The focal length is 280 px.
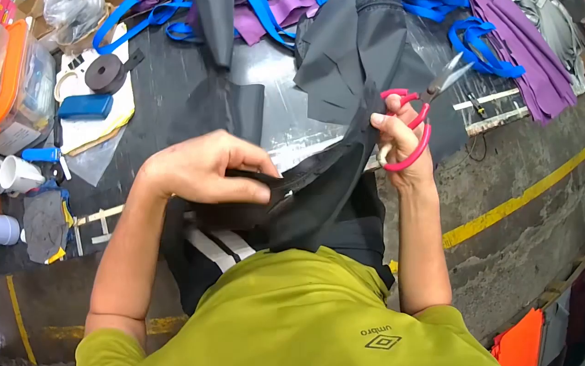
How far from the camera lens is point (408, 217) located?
391 millimetres

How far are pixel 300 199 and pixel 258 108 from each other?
211mm

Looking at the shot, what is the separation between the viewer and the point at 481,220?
4.376 feet

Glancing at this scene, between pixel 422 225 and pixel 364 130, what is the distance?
0.164m

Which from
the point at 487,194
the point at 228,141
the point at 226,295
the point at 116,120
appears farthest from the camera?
the point at 487,194

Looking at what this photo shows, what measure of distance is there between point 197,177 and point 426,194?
0.981 feet

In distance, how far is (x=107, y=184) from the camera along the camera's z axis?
514 mm

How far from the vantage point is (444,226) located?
1357 mm

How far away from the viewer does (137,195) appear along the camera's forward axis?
0.283 m

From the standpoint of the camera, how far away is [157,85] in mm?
557

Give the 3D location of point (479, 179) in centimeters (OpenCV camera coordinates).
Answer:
(110.3, -2.1, 138.9)

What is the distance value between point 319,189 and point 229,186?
6.18 inches

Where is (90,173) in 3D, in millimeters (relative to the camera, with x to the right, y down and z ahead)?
(-446, -22, 513)

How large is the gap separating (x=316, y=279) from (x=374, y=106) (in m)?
0.235

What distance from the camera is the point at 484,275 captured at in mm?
1283

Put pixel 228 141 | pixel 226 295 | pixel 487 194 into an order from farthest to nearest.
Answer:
1. pixel 487 194
2. pixel 226 295
3. pixel 228 141

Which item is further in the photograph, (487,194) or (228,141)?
(487,194)

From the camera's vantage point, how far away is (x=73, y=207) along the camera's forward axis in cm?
49.8

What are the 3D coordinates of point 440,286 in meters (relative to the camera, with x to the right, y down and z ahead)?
(0.240, 0.160, 0.384)

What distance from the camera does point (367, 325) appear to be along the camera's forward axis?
0.878 feet

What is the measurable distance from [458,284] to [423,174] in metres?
1.304

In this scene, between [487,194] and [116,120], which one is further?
[487,194]
